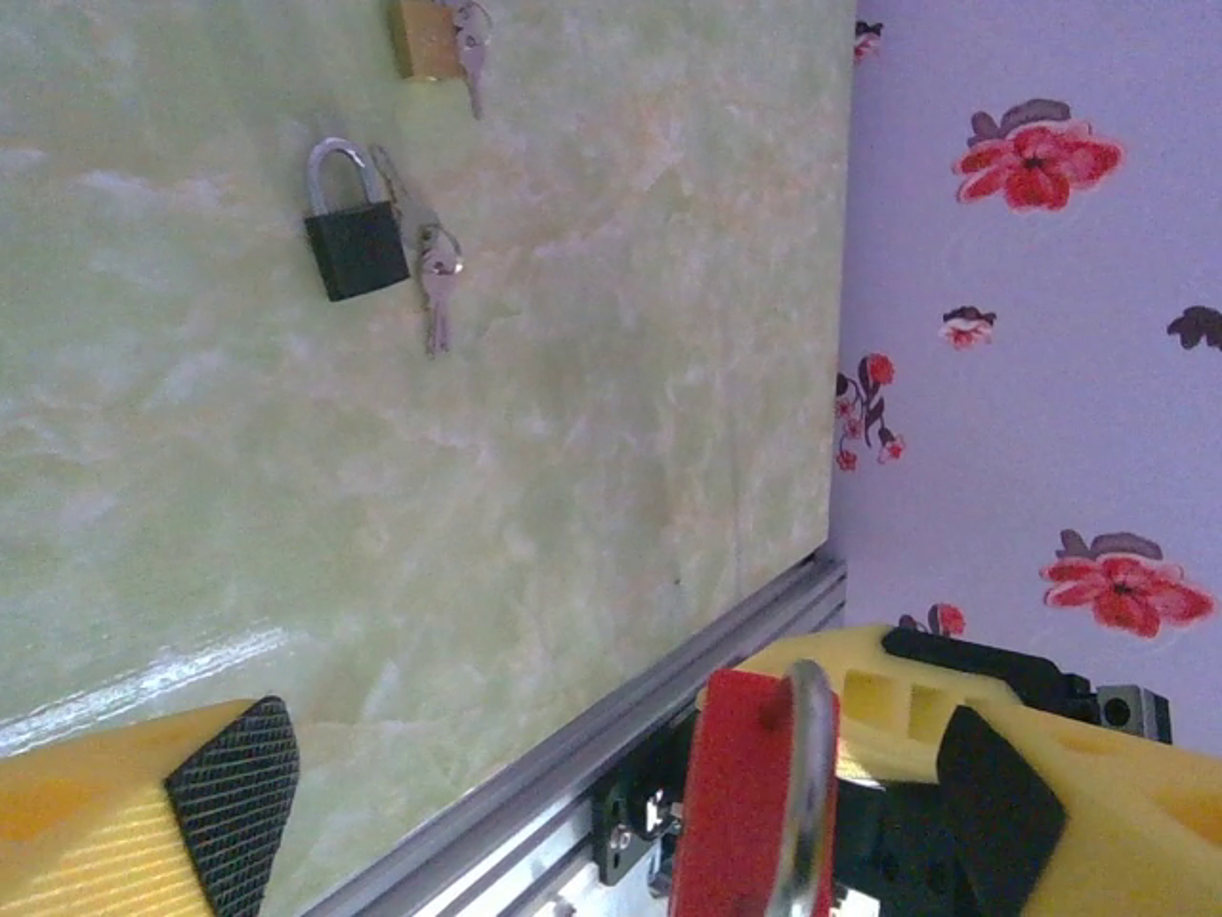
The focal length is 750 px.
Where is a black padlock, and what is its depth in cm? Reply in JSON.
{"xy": [354, 239], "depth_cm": 25.2}
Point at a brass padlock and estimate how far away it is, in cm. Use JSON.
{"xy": [434, 37], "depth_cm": 27.2}
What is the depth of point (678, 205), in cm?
43.1
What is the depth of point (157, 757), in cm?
7.3
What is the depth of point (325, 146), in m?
0.25
